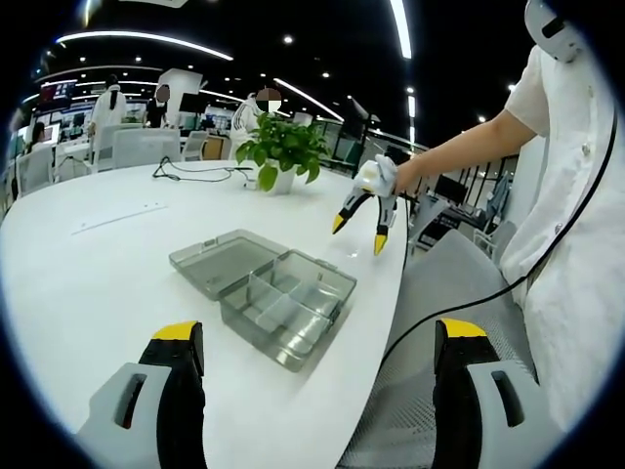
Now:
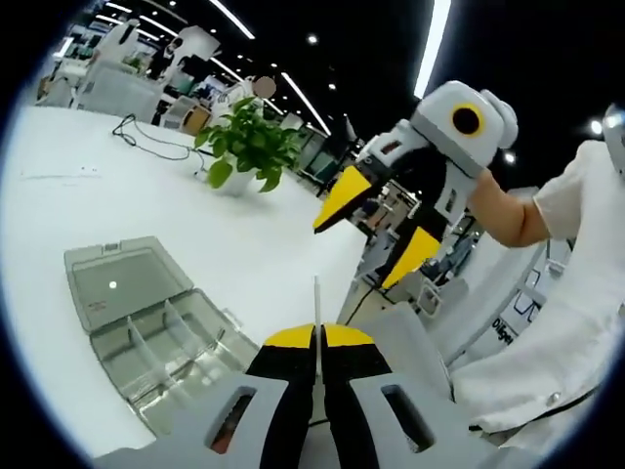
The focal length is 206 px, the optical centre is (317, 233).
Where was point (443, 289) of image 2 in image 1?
[494, 236]
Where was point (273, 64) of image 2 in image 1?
[262, 74]
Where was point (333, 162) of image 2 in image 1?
[356, 143]
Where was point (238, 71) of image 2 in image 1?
[231, 93]
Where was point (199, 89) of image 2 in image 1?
[202, 121]
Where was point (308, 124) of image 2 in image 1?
[317, 117]
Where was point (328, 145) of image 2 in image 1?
[344, 130]
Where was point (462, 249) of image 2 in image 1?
[500, 192]
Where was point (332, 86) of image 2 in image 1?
[326, 75]
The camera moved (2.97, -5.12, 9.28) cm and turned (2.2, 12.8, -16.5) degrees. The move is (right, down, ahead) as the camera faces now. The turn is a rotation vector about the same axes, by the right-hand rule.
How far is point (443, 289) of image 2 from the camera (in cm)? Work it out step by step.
Match in image 1: (494, 236)
Lens distortion: too large to triangulate
Depth ≈ 220.5 cm
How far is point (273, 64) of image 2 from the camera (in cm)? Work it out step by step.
Match in image 1: (262, 74)
Lens distortion: too large to triangulate
Depth ≈ 367.7 cm
